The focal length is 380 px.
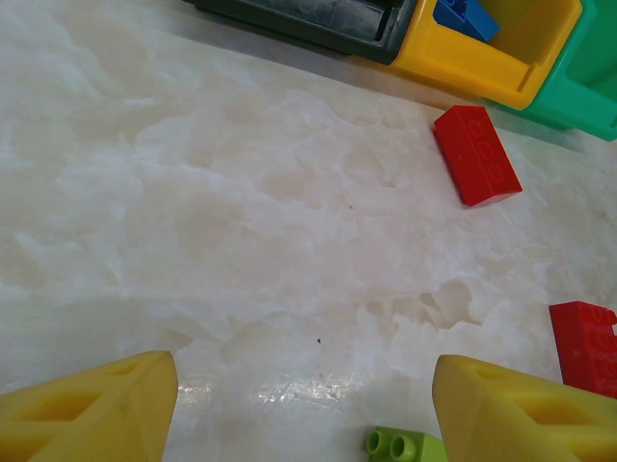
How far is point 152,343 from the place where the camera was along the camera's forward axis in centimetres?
14.1

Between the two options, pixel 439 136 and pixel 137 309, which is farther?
pixel 439 136

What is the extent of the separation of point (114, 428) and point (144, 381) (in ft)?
0.039

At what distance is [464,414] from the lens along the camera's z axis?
78mm

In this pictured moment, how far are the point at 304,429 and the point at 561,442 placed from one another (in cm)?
11.6

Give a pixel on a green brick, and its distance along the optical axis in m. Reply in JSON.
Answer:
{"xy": [405, 446], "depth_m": 0.142}

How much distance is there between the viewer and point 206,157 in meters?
0.178

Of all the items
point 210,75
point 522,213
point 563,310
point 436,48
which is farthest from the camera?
point 522,213

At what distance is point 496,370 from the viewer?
82mm

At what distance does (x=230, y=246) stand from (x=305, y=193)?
5.0 centimetres

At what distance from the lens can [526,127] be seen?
0.321 m

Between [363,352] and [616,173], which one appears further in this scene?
[616,173]

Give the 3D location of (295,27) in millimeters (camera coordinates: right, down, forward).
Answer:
(-3, -106, 194)

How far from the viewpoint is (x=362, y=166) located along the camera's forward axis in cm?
22.0

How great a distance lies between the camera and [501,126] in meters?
0.304

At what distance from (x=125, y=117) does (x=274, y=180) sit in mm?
73

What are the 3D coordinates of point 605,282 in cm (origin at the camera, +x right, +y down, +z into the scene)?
(23.7, 3.8, 29.2)

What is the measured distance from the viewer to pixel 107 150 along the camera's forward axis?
0.159 meters
